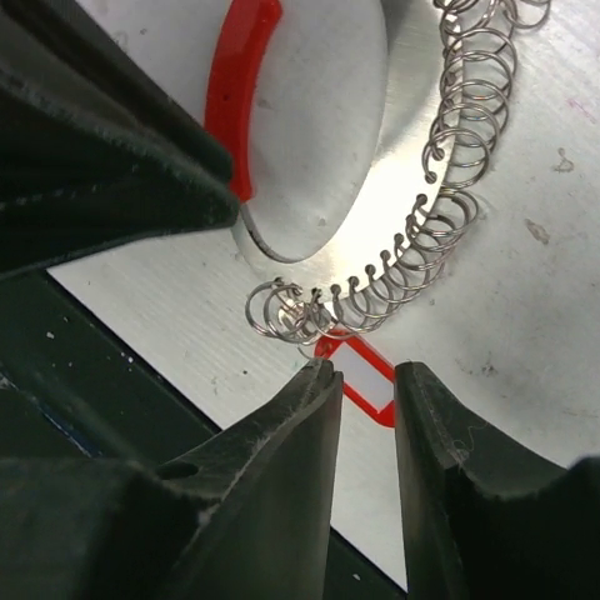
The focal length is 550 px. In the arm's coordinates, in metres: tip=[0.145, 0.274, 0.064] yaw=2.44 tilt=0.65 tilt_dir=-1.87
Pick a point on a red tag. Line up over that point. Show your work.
Red tag: pixel (351, 355)
Going straight down, the gripper lands at: (412, 304)
Offset right in the picture ~ -0.023 m
Offset up in the picture ~ -0.024 m
Picture right, in the arm's axes = (cos(yaw), sin(yaw)) = (cos(2.44), sin(2.44)) = (-0.764, 0.645)
Picture up, in the arm's axes = (-sin(yaw), cos(yaw)) = (-0.645, -0.764)
Move = offset right * picture right + offset up * picture up = -0.023 * (-0.764, 0.645) + (-0.024) * (-0.645, -0.764) = (0.033, 0.004) m
Target = tip + move = (0.145, 0.274) + (0.033, 0.004) = (0.178, 0.278) m
Length of the move = sqrt(0.033**2 + 0.004**2) = 0.033 m
Lined up to begin with (within 0.02 m)? 0.033 >= 0.02, so no
